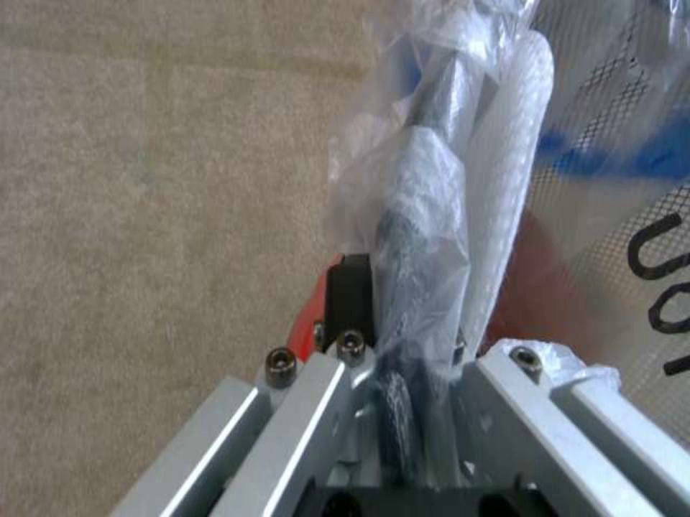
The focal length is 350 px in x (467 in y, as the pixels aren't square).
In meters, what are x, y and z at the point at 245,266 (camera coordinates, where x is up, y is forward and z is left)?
(-0.009, 0.494, 0.138)

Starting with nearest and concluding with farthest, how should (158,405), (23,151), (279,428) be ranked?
(279,428)
(158,405)
(23,151)

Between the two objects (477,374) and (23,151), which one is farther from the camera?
(23,151)

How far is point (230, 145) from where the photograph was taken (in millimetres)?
571

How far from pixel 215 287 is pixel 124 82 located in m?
0.31

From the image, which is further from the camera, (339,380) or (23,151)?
(23,151)

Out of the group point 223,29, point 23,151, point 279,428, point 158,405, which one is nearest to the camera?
point 279,428

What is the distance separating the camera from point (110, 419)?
1.242 ft

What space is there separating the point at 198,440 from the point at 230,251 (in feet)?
1.46

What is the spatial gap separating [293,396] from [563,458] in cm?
5.4

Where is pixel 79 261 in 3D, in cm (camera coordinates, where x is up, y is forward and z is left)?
(-0.3, 43.2, 32.9)

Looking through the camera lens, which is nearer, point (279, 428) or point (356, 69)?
point (279, 428)

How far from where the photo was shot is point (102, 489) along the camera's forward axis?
0.35 meters

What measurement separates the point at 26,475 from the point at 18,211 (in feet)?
0.80

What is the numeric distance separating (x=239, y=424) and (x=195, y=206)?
0.48 meters

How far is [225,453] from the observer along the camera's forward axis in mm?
74

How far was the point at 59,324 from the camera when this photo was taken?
40.0 centimetres

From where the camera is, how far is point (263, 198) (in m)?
0.55

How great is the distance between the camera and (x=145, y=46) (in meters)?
0.60

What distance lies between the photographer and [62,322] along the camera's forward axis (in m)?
0.40

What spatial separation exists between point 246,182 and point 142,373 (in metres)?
0.25

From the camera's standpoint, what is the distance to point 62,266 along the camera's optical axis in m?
0.42

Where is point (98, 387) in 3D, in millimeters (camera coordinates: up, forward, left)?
(-109, 387, 273)
